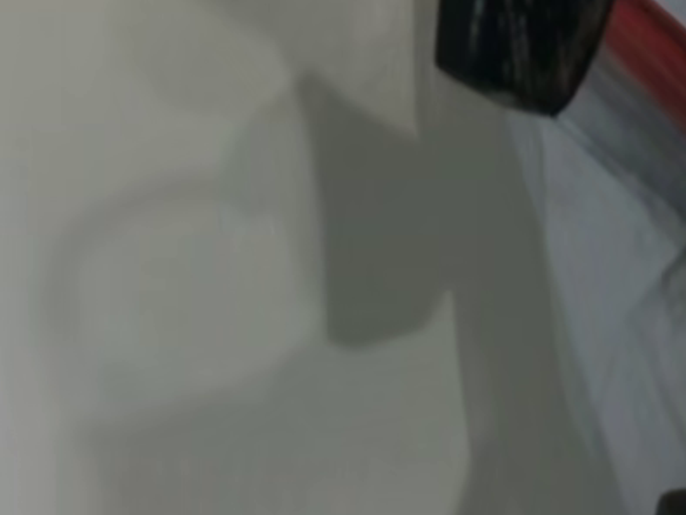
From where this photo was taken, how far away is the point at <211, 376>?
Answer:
20.1 centimeters
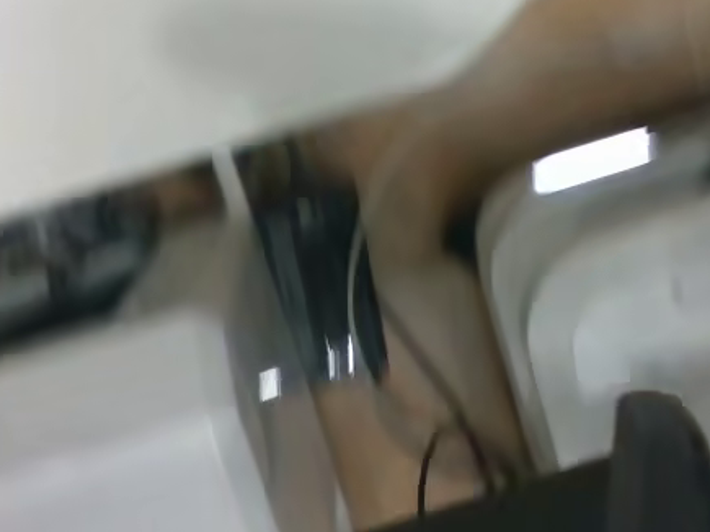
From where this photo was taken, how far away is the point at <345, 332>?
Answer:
47.8 centimeters
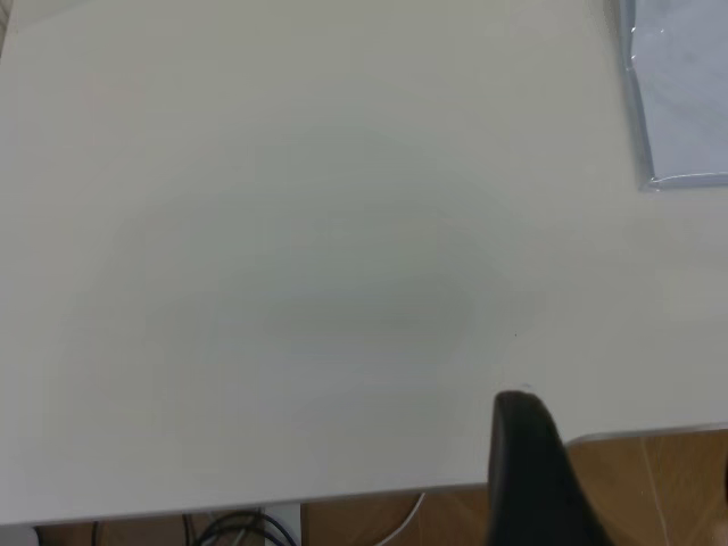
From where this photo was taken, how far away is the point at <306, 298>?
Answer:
51.4 centimeters
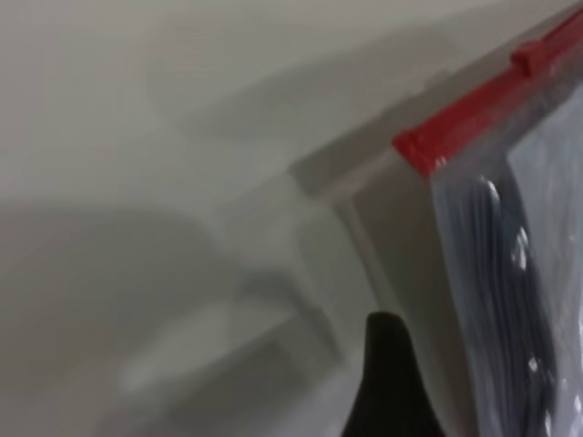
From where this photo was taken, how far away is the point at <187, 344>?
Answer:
14.3 centimeters
